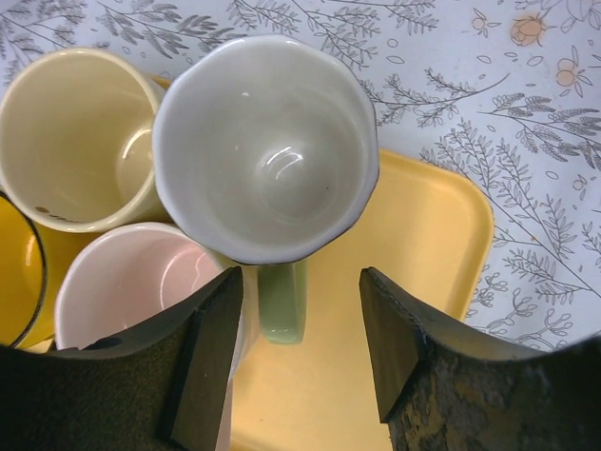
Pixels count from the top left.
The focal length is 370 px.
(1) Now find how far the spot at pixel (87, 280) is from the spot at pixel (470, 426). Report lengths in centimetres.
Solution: ~17.2 cm
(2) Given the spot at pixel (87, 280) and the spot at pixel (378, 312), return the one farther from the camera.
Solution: The spot at pixel (87, 280)
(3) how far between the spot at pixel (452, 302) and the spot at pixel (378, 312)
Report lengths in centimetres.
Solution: ~13.5 cm
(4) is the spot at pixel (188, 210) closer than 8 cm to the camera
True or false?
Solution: False
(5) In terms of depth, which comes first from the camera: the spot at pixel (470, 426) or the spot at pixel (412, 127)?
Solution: The spot at pixel (470, 426)
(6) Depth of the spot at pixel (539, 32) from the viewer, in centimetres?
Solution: ~23.3 cm
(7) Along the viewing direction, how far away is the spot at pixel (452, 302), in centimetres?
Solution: ~23.0 cm
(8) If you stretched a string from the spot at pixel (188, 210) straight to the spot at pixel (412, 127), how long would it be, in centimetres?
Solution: ~16.3 cm
